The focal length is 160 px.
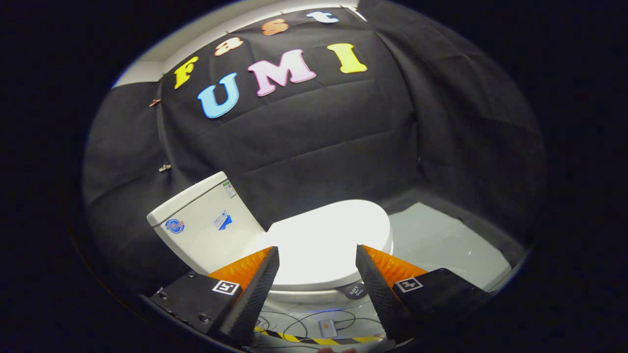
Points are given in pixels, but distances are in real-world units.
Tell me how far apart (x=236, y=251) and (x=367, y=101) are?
1003mm

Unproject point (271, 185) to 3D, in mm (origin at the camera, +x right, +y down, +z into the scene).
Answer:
(-290, 17, 962)

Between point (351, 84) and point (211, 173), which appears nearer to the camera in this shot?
point (351, 84)

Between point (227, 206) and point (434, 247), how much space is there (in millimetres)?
928

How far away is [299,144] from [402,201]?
2.697 ft

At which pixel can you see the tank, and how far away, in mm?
(203, 225), 350 mm

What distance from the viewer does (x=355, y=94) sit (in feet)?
2.453

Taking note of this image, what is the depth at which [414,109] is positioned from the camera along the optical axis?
752 mm

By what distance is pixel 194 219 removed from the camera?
328mm

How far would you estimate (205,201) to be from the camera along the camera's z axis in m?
0.390

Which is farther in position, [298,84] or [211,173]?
[211,173]

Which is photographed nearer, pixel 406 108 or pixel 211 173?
pixel 406 108

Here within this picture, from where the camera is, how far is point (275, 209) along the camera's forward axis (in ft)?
3.403

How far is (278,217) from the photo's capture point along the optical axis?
106.7 cm

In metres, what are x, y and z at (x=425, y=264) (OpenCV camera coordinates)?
(0.486, 0.426, 0.518)

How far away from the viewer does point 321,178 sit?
948mm

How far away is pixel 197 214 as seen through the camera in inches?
13.63

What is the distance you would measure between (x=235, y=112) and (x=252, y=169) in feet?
1.399

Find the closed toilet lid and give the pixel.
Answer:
(328, 240)
